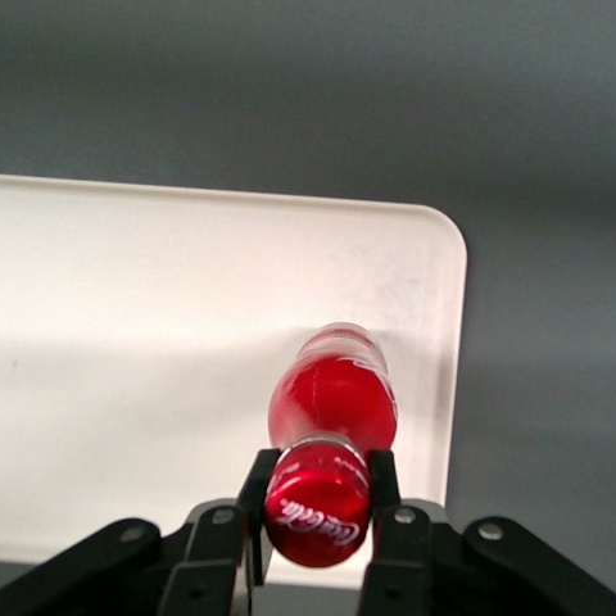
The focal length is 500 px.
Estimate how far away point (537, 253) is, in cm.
33.8
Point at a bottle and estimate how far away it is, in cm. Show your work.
Location: (334, 413)
Edges: (271, 442), (389, 447)
Span in pixels = sqrt((389 - 271)**2 + (447 - 442)**2) = 118 px
Physical span ~ 4.0 cm
Depth = focal length * physical span / span in pixels = 500 * 4.0 / 118 = 16.9 cm
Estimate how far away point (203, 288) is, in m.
0.335
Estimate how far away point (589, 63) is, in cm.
33.2
